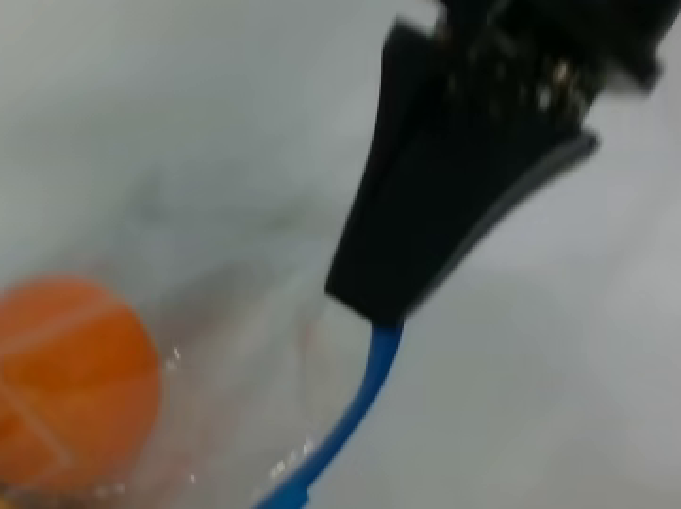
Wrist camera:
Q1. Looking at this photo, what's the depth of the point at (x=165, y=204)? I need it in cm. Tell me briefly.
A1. The z-distance from the camera to the point at (x=165, y=204) is 46.6 cm.

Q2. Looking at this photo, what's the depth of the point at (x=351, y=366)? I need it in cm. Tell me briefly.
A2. The z-distance from the camera to the point at (x=351, y=366) is 39.8 cm.

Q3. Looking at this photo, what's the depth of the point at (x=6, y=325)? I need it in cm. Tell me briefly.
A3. The z-distance from the camera to the point at (x=6, y=325) is 38.5 cm.

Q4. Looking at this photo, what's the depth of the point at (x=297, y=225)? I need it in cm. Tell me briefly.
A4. The z-distance from the camera to the point at (x=297, y=225) is 44.8 cm.

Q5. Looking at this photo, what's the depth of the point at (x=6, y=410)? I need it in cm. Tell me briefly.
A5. The z-distance from the camera to the point at (x=6, y=410) is 36.9 cm.

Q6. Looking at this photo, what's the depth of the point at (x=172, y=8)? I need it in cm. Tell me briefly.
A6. The z-distance from the camera to the point at (x=172, y=8) is 55.2 cm.

